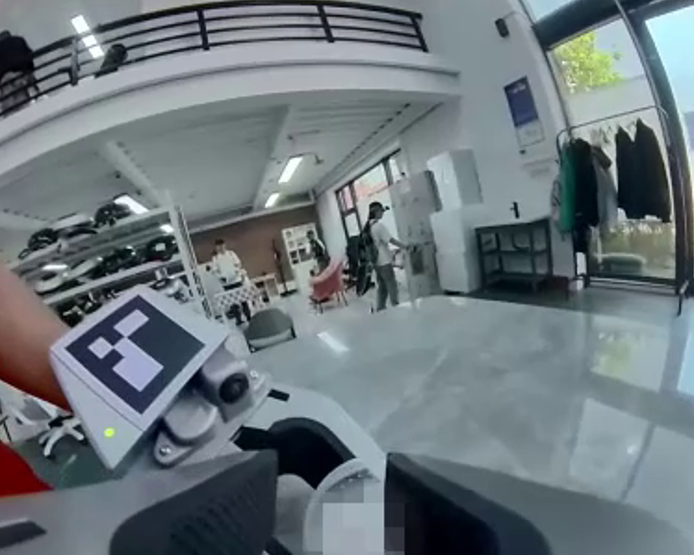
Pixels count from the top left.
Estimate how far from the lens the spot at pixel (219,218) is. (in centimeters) Its depth is about 456.1 centimeters.
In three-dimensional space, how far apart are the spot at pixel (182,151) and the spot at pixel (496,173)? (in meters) Just about 3.622 meters.
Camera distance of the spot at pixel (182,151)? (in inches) About 119.9 inches.
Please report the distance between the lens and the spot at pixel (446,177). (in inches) The depth is 122.0 inches.
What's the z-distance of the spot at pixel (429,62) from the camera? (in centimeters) Looks like 263.5 centimeters.
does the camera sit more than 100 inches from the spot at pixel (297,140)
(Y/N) Y
